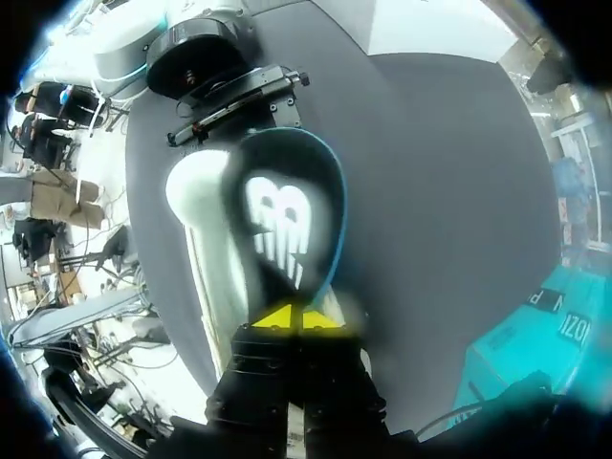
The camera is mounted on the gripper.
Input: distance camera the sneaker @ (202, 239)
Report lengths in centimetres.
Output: Close to 11.0 cm.
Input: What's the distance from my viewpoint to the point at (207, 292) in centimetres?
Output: It's about 10.8 cm away.
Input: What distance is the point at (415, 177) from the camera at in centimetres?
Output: Somewhere near 16.6 cm.
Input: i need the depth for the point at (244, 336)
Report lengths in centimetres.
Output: The depth is 7.7 cm.
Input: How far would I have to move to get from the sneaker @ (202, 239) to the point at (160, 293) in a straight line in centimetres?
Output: My estimate is 19.3 cm.
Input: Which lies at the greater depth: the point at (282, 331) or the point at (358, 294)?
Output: the point at (358, 294)
